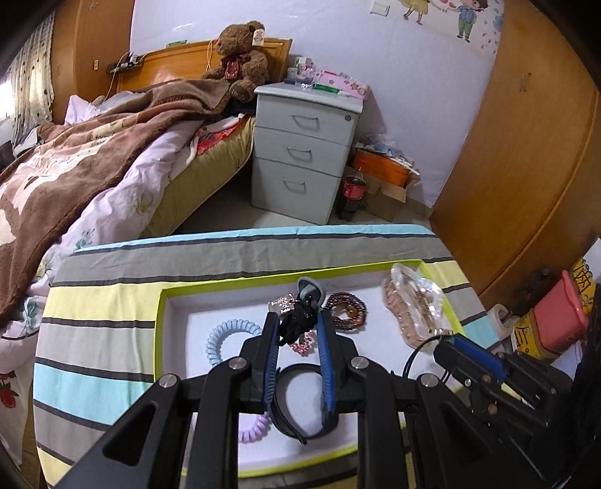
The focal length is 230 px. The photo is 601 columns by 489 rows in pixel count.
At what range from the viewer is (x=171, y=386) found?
6.1cm

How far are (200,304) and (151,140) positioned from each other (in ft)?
1.858

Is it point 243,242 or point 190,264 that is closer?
point 190,264

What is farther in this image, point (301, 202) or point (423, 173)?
point (423, 173)

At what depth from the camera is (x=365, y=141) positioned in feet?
3.533

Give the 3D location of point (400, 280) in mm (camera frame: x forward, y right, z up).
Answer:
(210, 101, -21)

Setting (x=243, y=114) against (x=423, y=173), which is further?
(x=423, y=173)

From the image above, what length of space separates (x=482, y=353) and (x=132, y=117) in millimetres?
1119

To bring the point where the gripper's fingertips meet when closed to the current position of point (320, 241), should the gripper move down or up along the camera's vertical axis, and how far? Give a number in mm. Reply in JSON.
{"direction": "up", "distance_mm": 56}

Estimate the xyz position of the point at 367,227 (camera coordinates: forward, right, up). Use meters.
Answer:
(0.320, 0.101, 0.045)

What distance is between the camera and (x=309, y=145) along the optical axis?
81.3 cm

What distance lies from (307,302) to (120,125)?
1.016 meters

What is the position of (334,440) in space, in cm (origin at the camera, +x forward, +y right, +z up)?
(13.9, 2.9, -14.3)

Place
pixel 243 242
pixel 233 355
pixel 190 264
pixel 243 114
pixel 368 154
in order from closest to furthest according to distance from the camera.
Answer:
pixel 233 355 → pixel 190 264 → pixel 243 242 → pixel 243 114 → pixel 368 154

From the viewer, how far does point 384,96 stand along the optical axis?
92.6 cm

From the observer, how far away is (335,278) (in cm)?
22.5

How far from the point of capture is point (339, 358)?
8.2cm

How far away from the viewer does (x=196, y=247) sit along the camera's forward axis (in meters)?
0.246

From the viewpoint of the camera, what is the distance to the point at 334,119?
712mm

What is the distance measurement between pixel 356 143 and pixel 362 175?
207mm

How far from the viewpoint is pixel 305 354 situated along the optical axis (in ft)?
0.615

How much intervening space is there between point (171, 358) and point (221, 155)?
740 millimetres

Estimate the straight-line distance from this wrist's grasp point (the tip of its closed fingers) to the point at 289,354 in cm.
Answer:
7.2

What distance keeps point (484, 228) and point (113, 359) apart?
3.478 feet

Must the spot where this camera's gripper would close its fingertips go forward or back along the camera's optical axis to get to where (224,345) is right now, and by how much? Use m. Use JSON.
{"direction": "forward", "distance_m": 0.050}

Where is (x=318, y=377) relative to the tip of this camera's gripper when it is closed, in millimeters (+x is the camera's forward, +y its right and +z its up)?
(44, 18, -64)

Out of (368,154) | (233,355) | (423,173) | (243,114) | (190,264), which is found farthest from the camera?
(423,173)
